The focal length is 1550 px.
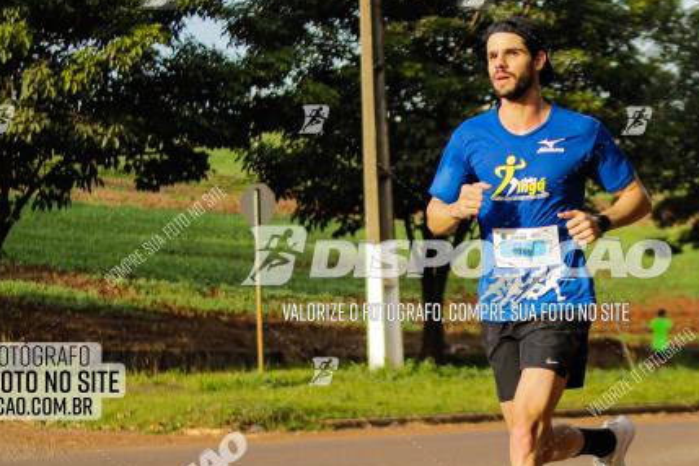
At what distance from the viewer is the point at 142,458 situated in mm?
12487

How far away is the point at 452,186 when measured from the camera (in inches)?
236

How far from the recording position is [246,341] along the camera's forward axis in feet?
107

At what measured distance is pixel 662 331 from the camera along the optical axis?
31005 mm

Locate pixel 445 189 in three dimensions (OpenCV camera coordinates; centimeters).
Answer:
(37, -17, 600)

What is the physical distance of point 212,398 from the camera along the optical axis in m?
17.4

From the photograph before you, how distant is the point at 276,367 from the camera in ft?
98.2

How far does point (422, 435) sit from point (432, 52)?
1760cm

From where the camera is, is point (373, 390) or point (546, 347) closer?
point (546, 347)

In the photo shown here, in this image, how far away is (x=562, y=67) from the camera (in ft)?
104

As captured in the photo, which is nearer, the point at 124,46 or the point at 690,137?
the point at 124,46

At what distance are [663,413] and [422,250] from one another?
16.7m

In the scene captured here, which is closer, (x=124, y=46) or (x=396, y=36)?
(x=124, y=46)

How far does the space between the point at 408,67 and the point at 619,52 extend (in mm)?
5596

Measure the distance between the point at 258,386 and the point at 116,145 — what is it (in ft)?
18.6

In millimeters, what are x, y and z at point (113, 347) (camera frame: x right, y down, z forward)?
(-4350, 2129, 29003)

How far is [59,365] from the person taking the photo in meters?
22.6

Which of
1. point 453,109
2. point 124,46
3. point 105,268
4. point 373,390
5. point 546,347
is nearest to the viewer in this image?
point 546,347

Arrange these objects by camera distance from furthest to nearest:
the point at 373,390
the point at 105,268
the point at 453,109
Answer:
the point at 105,268
the point at 453,109
the point at 373,390

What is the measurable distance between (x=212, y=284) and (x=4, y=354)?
15766mm

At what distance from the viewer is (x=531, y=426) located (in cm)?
589

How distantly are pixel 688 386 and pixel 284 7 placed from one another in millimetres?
13025

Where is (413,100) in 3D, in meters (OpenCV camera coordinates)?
(1.29, -2.69, 31.49)
